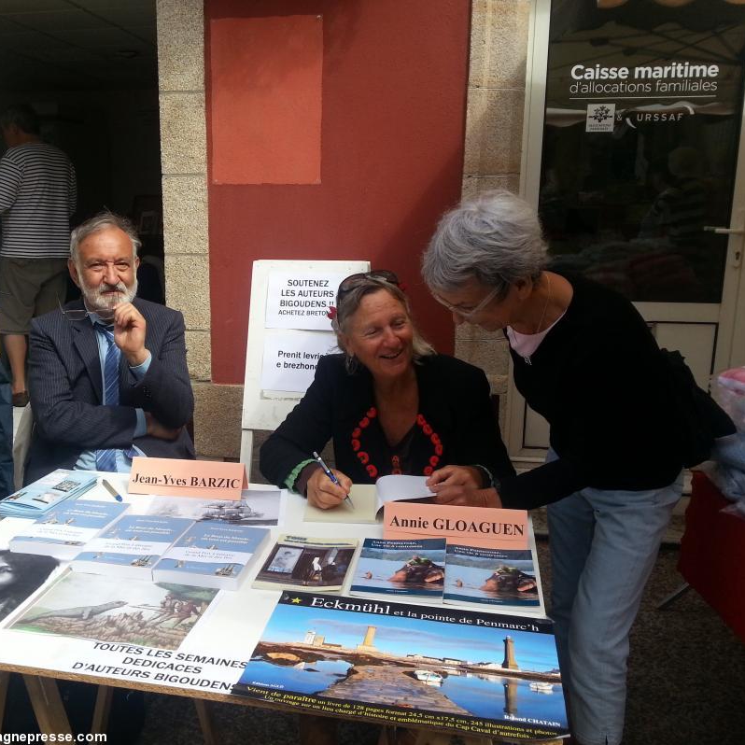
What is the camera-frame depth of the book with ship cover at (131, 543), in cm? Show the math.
Edge pixels: (71, 564), (191, 520)
Real span across the line of sight ≈ 28.5 cm
Span in pixels = sqrt((191 - 71)^2 + (564 - 520)^2) = 128 px
Focal length ≈ 740 px
Distance from the camera = focal length * real span / span in pixels = 740 * 28.5 / 128 = 164.8 cm
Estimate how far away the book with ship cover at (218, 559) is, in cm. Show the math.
Edge pixels: (153, 577), (269, 529)
Real span across the line of sight ≈ 27.4 cm
Span in pixels = sqrt((269 - 153)^2 + (577 - 529)^2) = 126 px
Distance from the camera = focal length * real span / span in pixels = 740 * 27.4 / 126 = 160.9 cm
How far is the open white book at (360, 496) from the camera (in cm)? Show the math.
Edge pixels: (304, 520), (425, 486)
Real span across the line of sight ≈ 32.7 cm
Span in pixels = sqrt((425 - 304)^2 + (520 - 486)^2) = 126 px
Distance from the camera = focal length * real span / span in pixels = 740 * 32.7 / 126 = 192.0 cm
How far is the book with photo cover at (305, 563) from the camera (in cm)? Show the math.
Edge pixels: (255, 584), (356, 541)
Real span across the line of sight ≈ 23.8 cm
Span in pixels = sqrt((356 - 255)^2 + (584 - 541)^2) = 110 px
Distance from the camera = focal length * real span / span in pixels = 740 * 23.8 / 110 = 160.1 cm
